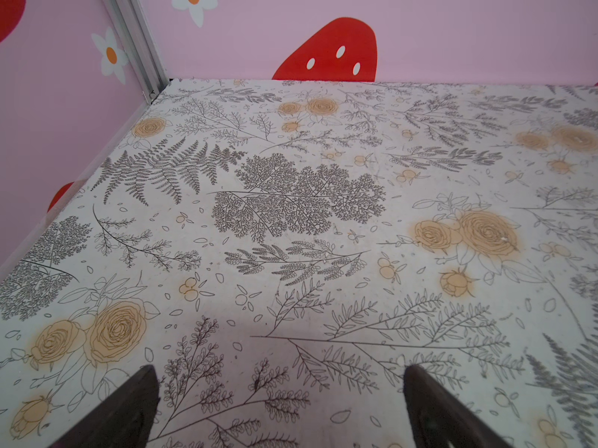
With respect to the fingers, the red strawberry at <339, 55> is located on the right.
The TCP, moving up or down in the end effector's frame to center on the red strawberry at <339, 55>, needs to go 13.9 centimeters up.
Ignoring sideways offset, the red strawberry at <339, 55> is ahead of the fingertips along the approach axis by 35.6 centimeters.
